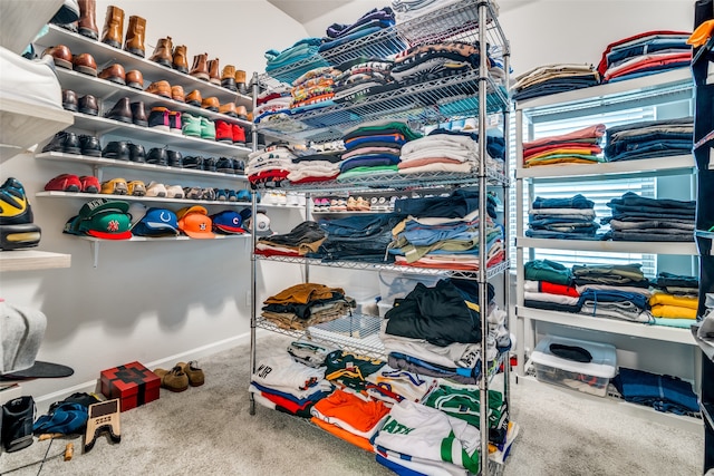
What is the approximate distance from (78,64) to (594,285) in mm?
3270

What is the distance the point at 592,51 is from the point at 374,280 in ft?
7.89

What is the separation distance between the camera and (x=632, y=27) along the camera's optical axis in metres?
2.29

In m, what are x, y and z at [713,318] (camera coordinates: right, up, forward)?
(1.02, -0.23, 0.99)

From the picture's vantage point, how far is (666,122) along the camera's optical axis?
6.27ft

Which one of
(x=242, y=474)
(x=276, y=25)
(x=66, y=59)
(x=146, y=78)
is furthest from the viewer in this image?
(x=276, y=25)

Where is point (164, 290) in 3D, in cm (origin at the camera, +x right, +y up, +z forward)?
(-144, -39, 259)

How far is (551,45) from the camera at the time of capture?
2.56m

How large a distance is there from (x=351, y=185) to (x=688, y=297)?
1.94 meters

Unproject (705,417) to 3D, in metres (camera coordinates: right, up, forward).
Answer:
(1.20, -0.62, 1.19)

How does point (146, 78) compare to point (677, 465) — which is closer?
point (677, 465)

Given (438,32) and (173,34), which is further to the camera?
(173,34)

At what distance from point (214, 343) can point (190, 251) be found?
0.81 m

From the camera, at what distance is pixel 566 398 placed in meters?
2.15

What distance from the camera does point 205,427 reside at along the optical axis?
184cm

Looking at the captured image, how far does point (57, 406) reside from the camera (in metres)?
1.84

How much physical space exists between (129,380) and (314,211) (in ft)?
6.27

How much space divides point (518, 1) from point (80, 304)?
3.73 m

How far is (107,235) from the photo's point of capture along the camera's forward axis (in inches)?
77.2

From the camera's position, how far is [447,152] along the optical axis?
1.38m

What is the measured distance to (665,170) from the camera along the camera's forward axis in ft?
6.73

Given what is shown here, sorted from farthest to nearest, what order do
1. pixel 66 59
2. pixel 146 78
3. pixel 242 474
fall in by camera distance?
pixel 146 78, pixel 66 59, pixel 242 474

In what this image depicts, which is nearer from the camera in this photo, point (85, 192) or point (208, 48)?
point (85, 192)
